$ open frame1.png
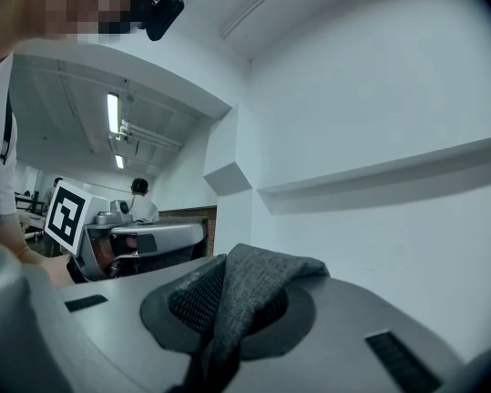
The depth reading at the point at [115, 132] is 206 cm.
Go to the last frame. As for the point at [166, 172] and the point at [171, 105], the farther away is the point at [166, 172].
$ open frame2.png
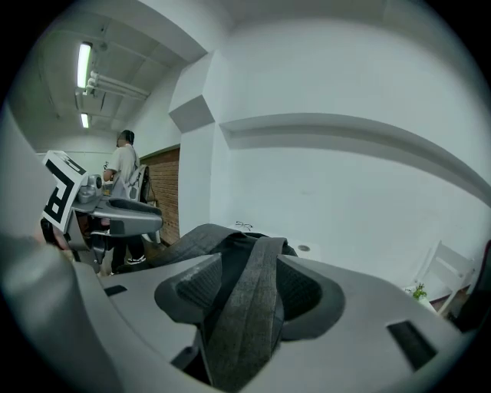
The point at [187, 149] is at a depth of 87 cm.
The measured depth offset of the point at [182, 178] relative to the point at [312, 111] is 45 cm.
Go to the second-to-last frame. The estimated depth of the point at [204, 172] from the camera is 109 cm.
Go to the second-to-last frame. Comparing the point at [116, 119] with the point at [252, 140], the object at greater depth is the point at [116, 119].
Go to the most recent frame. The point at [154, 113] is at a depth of 130 cm.
